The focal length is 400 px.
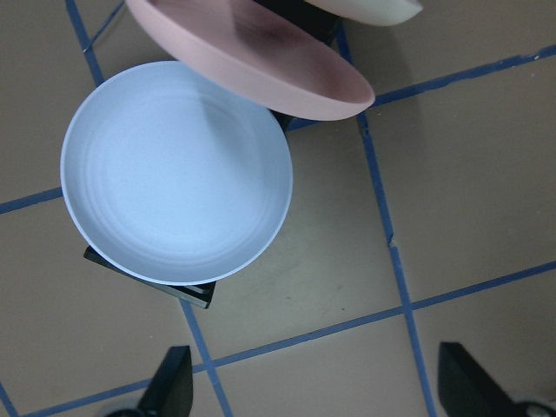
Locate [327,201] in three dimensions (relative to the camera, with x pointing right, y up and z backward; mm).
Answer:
(50, 6, -437)

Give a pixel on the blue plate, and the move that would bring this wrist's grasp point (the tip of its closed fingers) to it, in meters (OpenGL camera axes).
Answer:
[174,173], offset (-0.118, 0.092, -0.235)

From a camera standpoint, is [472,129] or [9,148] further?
[472,129]

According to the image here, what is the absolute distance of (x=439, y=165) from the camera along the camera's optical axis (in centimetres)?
43.7

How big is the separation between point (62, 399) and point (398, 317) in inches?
15.90

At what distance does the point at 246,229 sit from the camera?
395 millimetres

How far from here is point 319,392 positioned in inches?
19.34

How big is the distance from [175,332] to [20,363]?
0.179 m

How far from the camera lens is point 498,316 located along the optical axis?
485mm

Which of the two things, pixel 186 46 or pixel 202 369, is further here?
pixel 202 369

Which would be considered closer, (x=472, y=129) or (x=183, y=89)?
(x=183, y=89)

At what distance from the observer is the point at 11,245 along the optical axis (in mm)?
419

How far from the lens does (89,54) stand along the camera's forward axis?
0.382 meters

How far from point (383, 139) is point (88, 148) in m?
0.290

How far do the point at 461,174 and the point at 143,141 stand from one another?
0.336 metres

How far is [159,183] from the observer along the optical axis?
39.5 centimetres

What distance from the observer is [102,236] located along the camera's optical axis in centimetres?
36.7

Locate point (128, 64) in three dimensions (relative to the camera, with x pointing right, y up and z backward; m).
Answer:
(-0.147, 0.137, -0.385)
